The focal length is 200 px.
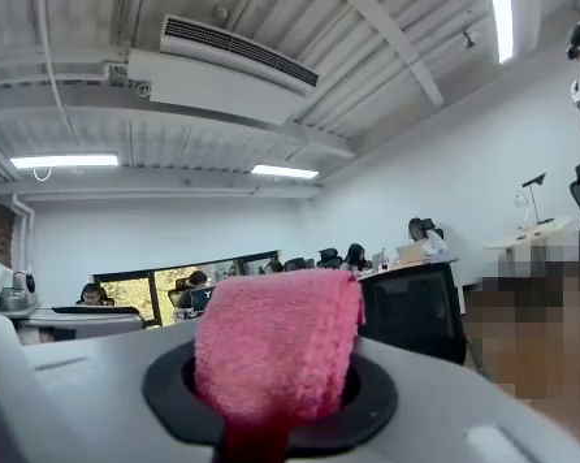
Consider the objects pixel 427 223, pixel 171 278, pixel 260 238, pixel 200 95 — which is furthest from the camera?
pixel 260 238

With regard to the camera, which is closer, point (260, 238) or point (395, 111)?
point (395, 111)

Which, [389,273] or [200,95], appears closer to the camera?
[389,273]

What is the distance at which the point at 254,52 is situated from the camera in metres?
1.09

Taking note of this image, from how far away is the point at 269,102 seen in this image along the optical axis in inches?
63.46

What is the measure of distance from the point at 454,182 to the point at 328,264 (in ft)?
6.96

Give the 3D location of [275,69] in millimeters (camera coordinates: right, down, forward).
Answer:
(-104, -1278, 1251)

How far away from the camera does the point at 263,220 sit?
408.7cm

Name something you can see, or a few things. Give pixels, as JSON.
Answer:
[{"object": "pink cloth", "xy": [278, 341]}]

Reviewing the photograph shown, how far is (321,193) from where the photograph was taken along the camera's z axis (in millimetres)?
4122

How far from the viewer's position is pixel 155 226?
2813 mm

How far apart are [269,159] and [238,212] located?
121.8cm

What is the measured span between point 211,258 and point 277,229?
1.56 m

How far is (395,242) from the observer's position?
9.885 ft

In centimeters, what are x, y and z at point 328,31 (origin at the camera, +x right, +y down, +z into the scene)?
(37.0, -172.8, 120.7)

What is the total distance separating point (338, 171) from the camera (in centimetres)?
361.7

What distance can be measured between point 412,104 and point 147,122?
363.3 centimetres

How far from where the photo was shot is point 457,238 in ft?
7.52
